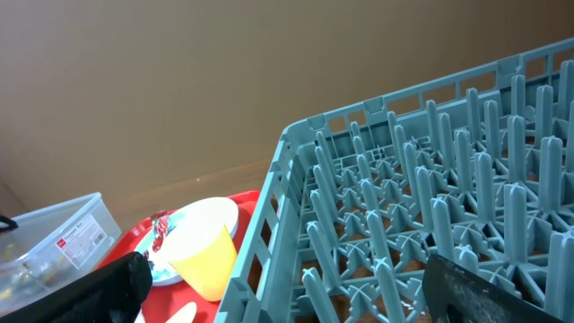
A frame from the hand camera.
Work out how far left or right the cup is from the claw. Report lengths in millimeters. Roughly is fine. Answer: left: 89 millimetres
How far forward must the end effector still travel before its fingertips come level with the cup, in millimeters? Roughly is fine. Answer: approximately 161 millimetres
